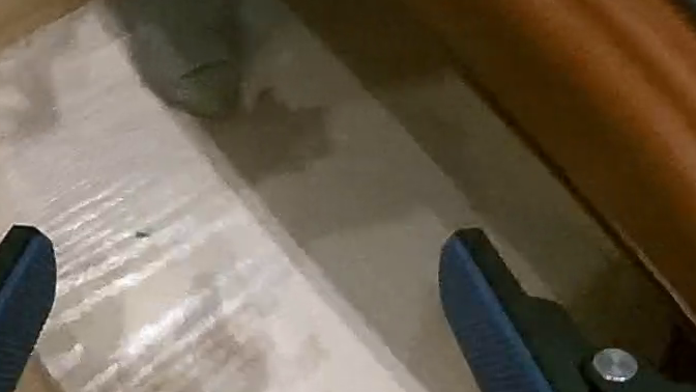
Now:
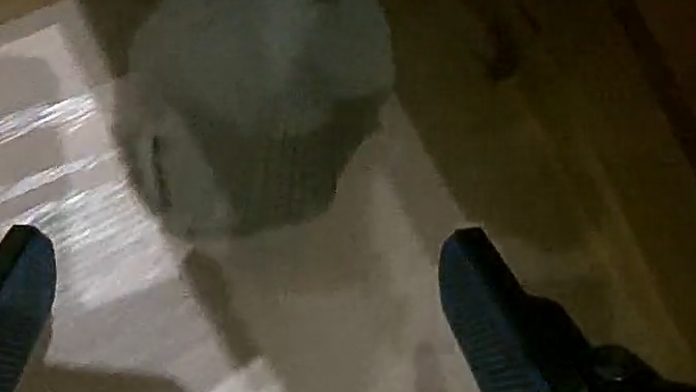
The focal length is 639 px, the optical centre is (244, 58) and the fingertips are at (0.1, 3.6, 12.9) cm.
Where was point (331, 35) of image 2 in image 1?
out of view
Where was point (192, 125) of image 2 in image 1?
[171, 49]
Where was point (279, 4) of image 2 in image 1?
out of view
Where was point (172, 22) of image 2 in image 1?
out of view
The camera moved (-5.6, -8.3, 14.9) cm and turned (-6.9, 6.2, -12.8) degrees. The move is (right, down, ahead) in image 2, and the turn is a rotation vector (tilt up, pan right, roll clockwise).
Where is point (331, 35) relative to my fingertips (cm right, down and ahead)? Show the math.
Match in image 1: out of view, so can't triangulate
Estimated depth ~ 21.3 cm
Right of the camera = (x - centre x) * depth / focal length = (331 - 244) * 21.3 / 639 = 2.9 cm
Down from the camera = (y - centre y) * depth / focal length = (35 - 58) * 21.3 / 639 = -0.8 cm
Offset = (right, down, depth) - fingertips = (2.9, -0.8, 21.3) - (0.1, 3.6, 12.9) = (2.8, -4.4, 8.4) cm
Is that point where the fingertips would close? no
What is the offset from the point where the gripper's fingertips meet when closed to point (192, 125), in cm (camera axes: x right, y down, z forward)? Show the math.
Match in image 1: (171, 49)
Lens distortion: small
Corrected for the turn = (171, 49) rotated by (6.9, -6.2, 12.8) degrees = (112, -53)
Parallax in y = -53 - 125 = -178 px
Pixels from centre = -53 - 58 = -111 px
Depth = (focal length * move down - pixels from centre * move ahead) / parallax = (639 * (-8.3) - (-111) * 14.9) / (-178) = (-5303.7 - (-1653.9)) / (-178) = -3649.8 / (-178) = 20.5 cm
Right of the camera = (x - centre x) * depth / focal length = (192 - 244) * 20.5 / 639 = -1.7 cm
Down from the camera = (y - centre y) * depth / focal length = (125 - 58) * 20.5 / 639 = 2.1 cm
Offset = (right, down, depth) - fingertips = (-1.7, 2.1, 20.5) - (0.1, 3.6, 12.9) = (-1.8, -1.5, 7.6) cm
Is that point where the fingertips would close? no
